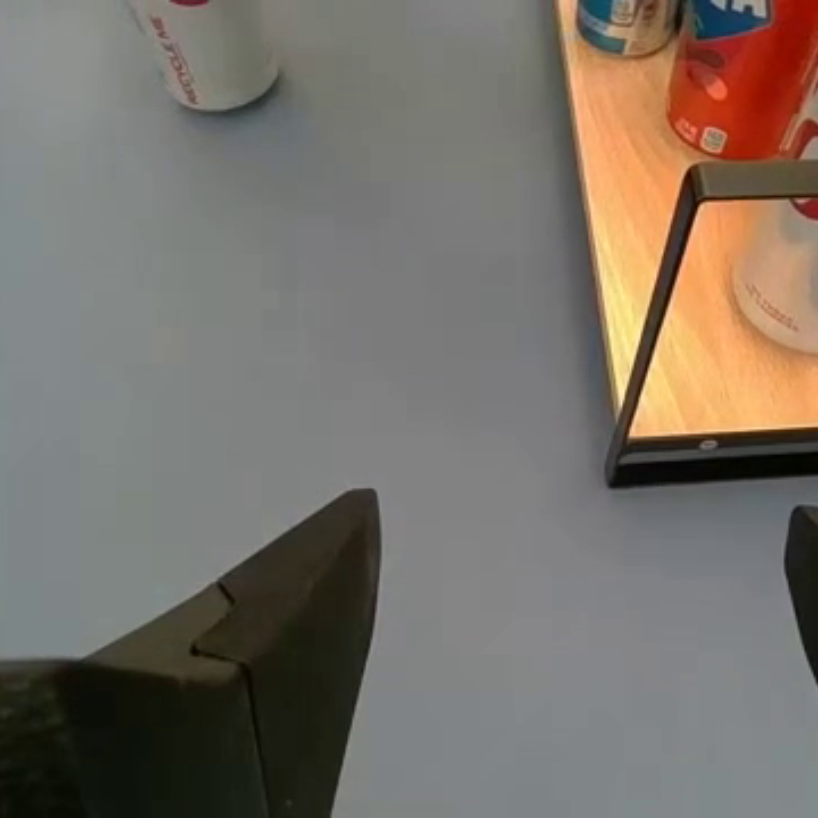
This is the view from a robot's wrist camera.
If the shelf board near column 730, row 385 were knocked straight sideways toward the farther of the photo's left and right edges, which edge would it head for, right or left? left
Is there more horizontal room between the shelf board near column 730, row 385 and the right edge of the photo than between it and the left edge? no
